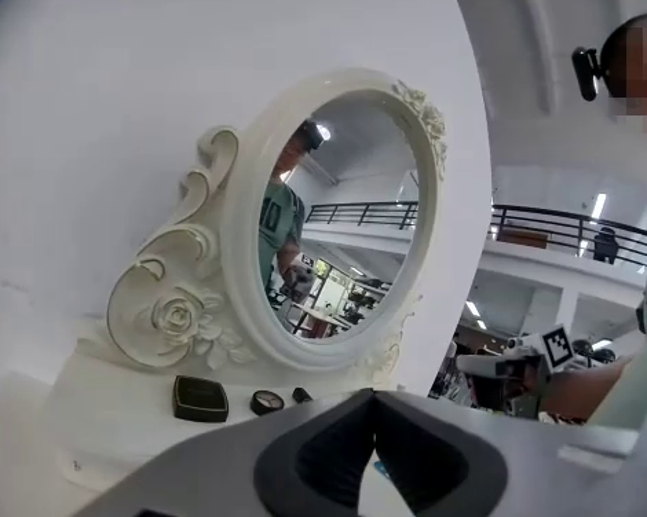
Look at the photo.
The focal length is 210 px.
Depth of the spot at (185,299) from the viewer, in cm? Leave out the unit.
24.2
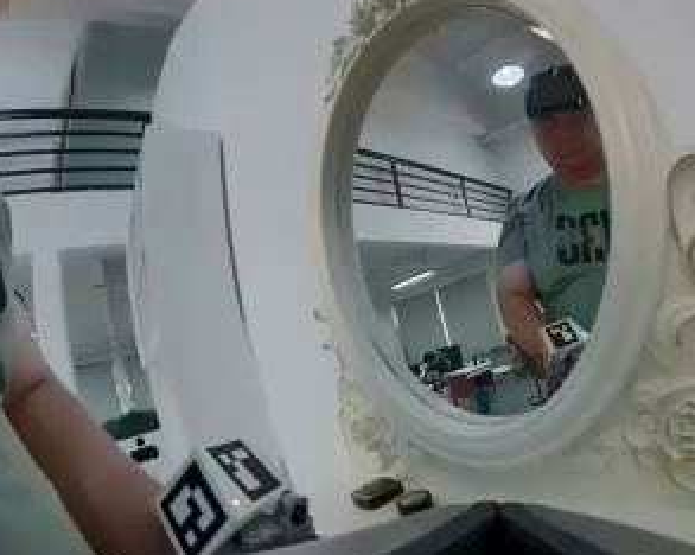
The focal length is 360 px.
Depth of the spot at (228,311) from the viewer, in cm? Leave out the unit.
113.9
